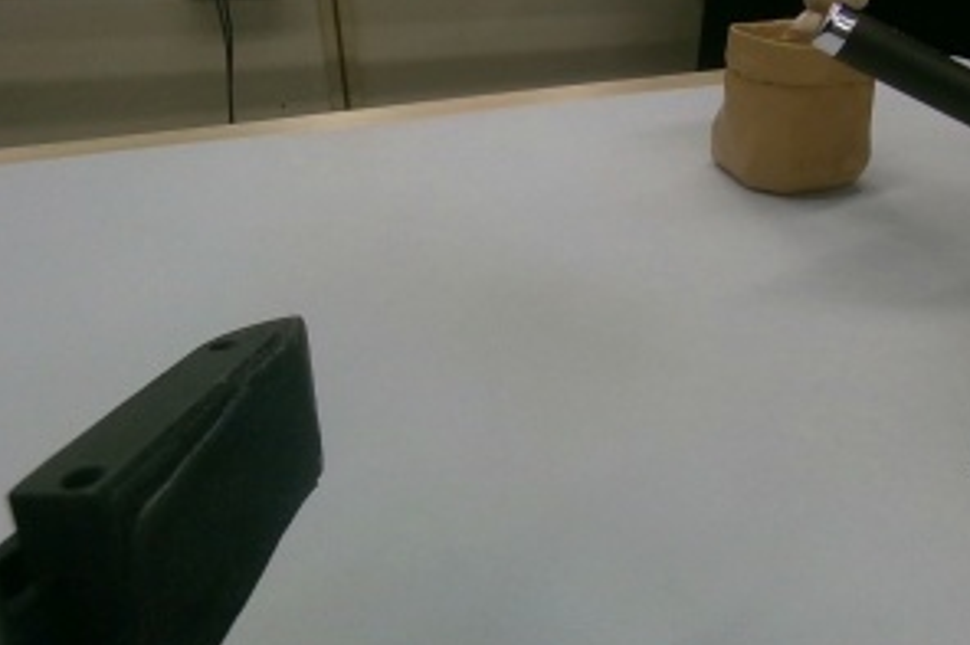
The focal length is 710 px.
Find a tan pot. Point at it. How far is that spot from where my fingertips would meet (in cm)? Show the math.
Where the fingertips would meet: pixel (638, 345), depth ≈ 11.4 cm
Tan pot: pixel (791, 126), depth ≈ 35.4 cm
Ahead = object depth - fingertip depth = 35.4 - 11.4 = 24.0 cm
Right of the fingertips ≈ 9.7 cm
Down from the fingertips ≈ -9.4 cm
Total distance = √(ahead² + right² + down²) = √(24.0² + 9.7² + (-9.4)²) = 27.5 cm
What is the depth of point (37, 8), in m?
1.155
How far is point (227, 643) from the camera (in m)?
0.154
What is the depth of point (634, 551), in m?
0.181
